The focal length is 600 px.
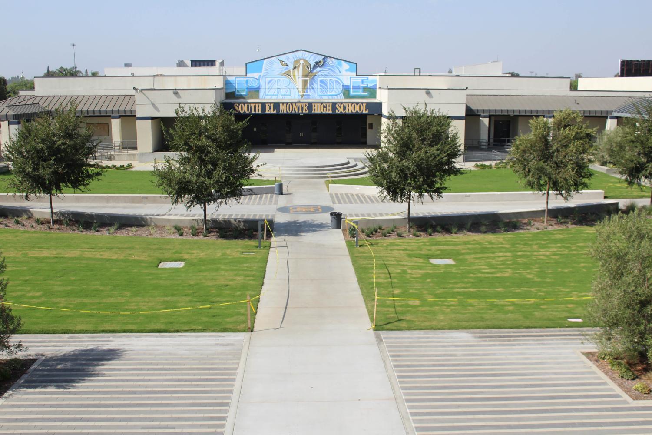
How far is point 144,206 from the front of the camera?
30.5 metres

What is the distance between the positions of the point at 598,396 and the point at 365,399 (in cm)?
490

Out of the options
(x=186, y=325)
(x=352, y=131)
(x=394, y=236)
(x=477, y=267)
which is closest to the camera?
(x=186, y=325)

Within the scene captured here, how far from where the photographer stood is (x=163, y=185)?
24.9m

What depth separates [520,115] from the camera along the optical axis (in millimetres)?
50531

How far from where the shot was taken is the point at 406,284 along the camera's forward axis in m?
19.4

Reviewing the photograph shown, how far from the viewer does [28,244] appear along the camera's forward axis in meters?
23.7

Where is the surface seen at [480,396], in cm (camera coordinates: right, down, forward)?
(318, 371, 1248)

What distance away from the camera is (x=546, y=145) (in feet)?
89.8

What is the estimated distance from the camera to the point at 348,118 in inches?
2045

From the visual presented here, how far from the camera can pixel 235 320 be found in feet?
53.4

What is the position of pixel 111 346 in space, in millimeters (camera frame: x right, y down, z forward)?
(-5247, 3144, 14781)

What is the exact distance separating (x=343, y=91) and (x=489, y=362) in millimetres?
38950

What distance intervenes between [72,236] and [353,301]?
13492 millimetres

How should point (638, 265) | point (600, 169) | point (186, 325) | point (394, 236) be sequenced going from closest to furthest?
point (638, 265) → point (186, 325) → point (394, 236) → point (600, 169)

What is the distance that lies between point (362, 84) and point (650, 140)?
26693mm

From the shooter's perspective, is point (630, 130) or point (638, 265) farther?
point (630, 130)

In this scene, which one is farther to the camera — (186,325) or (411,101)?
(411,101)

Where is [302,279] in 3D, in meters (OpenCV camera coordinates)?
(-0.78, 2.02, 19.81)

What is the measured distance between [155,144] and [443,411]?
39207 millimetres

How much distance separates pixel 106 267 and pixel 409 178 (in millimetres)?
12632

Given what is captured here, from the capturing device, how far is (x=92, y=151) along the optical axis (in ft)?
87.6
